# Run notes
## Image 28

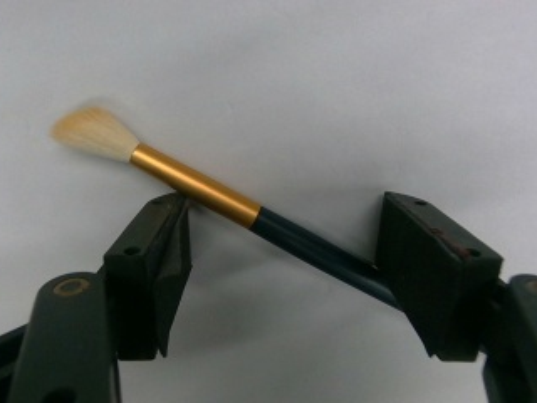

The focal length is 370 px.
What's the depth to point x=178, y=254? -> Maybe 2.9 inches.
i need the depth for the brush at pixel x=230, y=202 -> The depth is 3.9 inches.
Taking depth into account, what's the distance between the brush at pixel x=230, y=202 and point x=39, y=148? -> They're about 2.1 inches apart.
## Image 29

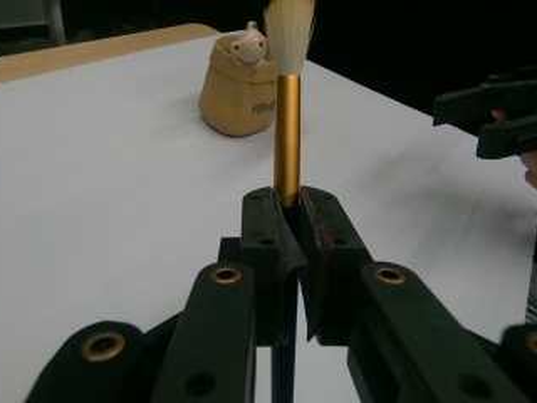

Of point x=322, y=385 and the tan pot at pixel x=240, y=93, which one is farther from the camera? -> The farther one is the tan pot at pixel x=240, y=93.
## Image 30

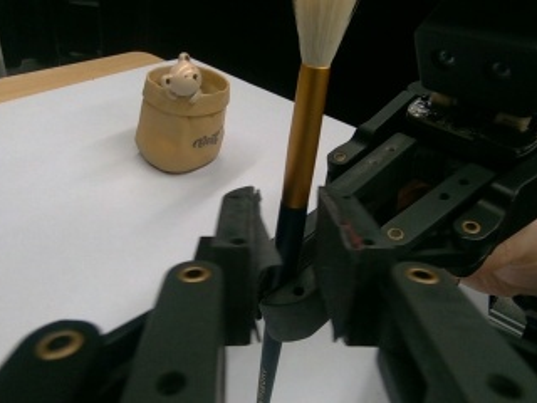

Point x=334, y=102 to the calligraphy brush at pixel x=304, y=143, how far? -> About 25.7 inches apart.
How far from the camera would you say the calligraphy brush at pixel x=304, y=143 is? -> About 3.5 inches.
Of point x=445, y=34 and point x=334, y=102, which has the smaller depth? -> Going with point x=445, y=34.
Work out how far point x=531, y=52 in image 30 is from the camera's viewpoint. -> Close to 4.6 inches.
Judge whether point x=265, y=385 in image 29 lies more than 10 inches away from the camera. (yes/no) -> no
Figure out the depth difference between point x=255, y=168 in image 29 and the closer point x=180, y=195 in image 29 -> That's about 1.9 inches.
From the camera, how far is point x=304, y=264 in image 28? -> Point x=304, y=264 in image 28 sits about 4.2 inches away.
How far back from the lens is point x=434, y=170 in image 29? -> It's 16.3 inches away.
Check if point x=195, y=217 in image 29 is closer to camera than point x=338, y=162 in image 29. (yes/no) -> yes
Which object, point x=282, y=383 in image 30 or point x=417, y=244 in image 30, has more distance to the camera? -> Point x=282, y=383 in image 30 is the farther one.
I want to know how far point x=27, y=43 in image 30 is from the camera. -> Around 57.6 inches.
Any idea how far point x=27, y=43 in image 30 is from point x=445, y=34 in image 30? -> Just about 71.3 inches.
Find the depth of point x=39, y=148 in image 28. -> Close to 3.8 inches.
